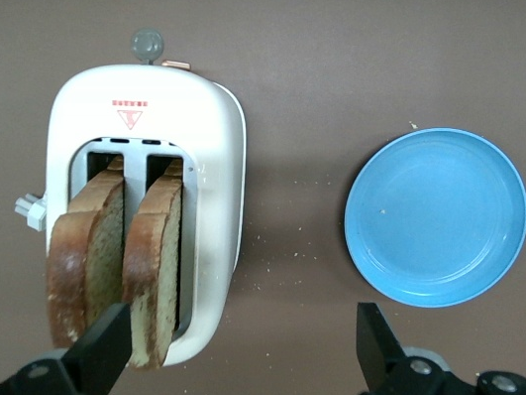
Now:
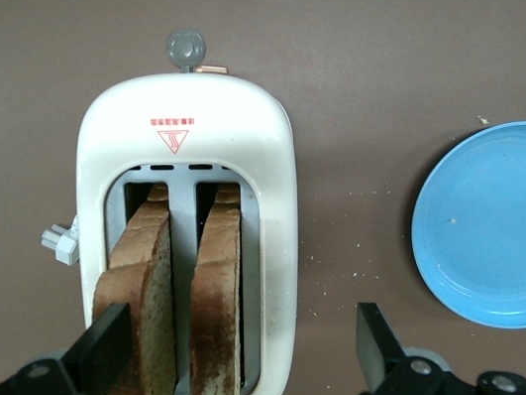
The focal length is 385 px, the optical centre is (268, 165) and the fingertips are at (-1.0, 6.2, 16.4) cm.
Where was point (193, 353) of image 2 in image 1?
[125, 276]
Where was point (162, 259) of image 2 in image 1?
[114, 214]
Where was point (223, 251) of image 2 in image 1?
[159, 206]
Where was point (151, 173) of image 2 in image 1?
[110, 145]
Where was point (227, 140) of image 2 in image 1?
[174, 122]
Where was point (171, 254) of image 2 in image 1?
[124, 213]
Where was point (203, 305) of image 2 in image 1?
[135, 240]
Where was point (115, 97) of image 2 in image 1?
[83, 80]
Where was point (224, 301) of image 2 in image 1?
[152, 239]
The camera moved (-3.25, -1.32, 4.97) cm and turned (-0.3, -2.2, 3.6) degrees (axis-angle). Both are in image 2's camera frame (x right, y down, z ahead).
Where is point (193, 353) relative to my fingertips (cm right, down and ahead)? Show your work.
Same point in image 1: (125, 276)
Lens distortion: small
With the camera's turn undone = (125, 276) rotated by (0.3, 2.2, -3.6) degrees = (149, 281)
Disparity in y = 281 − 353 = -72 px
Pixels from centre = 281 − 165 = 116 px
Depth = (focal length × move down − pixels from centre × move ahead) / disparity = (385 × (-1.32) − 116 × 4.97) / (-72) = (-508.2 − 576.52) / (-72) = -1084.72 / (-72) = 15.1 cm
Right of the camera = (x − centre x) × depth / focal length = (193 − 268) × 15.1 / 385 = -2.9 cm
Down from the camera = (y − centre y) × depth / focal length = (353 − 165) × 15.1 / 385 = 7.4 cm
From the fingertips = (right, down, depth) − fingertips = (-2.9, 7.4, 15.1) − (-1.0, 6.2, 16.4) = (-1.9, 1.2, -1.3) cm
If I closed now, would that point be between the fingertips? maybe
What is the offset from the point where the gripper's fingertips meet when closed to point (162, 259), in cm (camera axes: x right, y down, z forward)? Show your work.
Same point in image 1: (114, 214)
Lens distortion: small
With the camera's turn undone = (114, 214) rotated by (0.3, 2.2, -3.6) degrees = (134, 220)
Disparity in y = 220 − 259 = -39 px
Pixels from centre = 220 − 165 = 55 px
Depth = (focal length × move down − pixels from centre × move ahead) / disparity = (385 × (-1.32) − 55 × 4.97) / (-39) = (-508.2 − 273.35) / (-39) = -781.55 / (-39) = 20.0 cm
Right of the camera = (x − centre x) × depth / focal length = (162 − 268) × 20.0 / 385 = -5.5 cm
Down from the camera = (y − centre y) × depth / focal length = (259 − 165) × 20.0 / 385 = 4.9 cm
From the fingertips = (right, down, depth) − fingertips = (-5.5, 4.9, 20.0) − (-1.0, 6.2, 16.4) = (-4.5, -1.3, 3.6) cm
If I closed now, would that point be between the fingertips? no
